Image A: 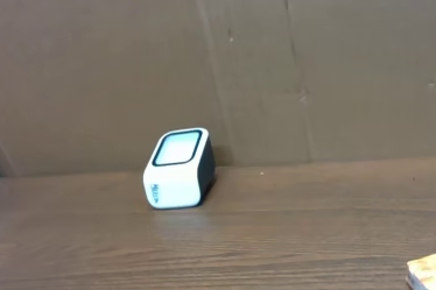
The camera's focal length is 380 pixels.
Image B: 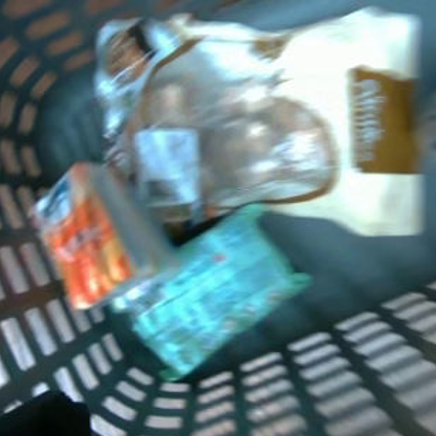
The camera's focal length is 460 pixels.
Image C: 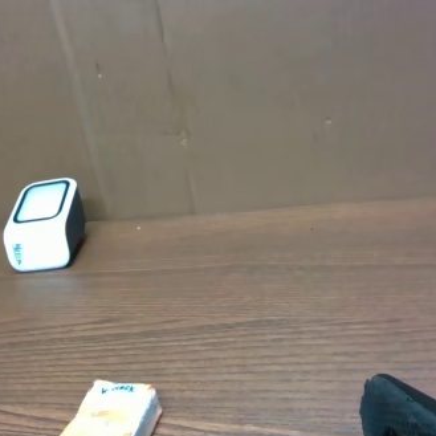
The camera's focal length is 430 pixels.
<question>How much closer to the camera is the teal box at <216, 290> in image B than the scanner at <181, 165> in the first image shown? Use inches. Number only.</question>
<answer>9.9</answer>
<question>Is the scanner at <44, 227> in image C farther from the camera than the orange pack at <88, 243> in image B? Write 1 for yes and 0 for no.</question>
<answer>1</answer>
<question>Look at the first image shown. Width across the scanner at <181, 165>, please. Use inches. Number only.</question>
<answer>4.3</answer>
